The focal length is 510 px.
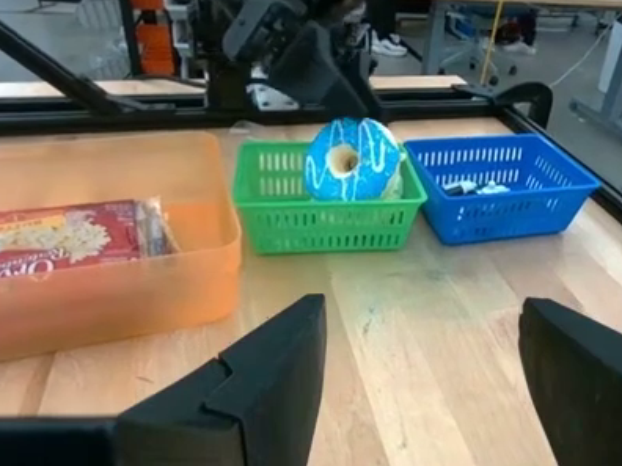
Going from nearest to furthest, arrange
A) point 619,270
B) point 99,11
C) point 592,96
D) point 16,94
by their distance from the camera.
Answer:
point 619,270 < point 16,94 < point 99,11 < point 592,96

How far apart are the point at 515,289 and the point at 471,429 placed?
0.141 metres

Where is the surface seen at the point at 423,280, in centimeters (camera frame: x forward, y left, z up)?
(39.8, -9.0, -3.8)

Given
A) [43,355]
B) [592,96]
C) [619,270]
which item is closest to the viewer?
[43,355]

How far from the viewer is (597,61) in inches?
141.60

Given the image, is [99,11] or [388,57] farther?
[388,57]

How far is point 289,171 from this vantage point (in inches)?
19.32

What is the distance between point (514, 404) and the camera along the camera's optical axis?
0.299 metres

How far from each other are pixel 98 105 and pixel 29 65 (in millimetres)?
74

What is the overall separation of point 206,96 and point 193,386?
603 millimetres

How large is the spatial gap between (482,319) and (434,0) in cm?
224.9

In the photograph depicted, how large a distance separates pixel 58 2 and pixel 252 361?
14.392 feet

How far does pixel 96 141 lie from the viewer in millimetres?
458

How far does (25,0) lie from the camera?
3.912 m

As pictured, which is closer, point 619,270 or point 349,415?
point 349,415

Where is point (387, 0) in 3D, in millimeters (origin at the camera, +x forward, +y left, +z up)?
(2213, -343, 1037)

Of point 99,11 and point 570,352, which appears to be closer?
point 570,352

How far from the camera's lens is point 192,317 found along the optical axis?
1.156 feet

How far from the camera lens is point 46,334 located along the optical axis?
332mm

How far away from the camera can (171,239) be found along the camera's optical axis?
0.418 m

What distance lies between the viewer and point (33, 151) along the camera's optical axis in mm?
451

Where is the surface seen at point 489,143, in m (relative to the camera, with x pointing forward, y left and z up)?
(0.499, -0.183, 0.092)

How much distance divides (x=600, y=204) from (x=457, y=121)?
0.772 feet
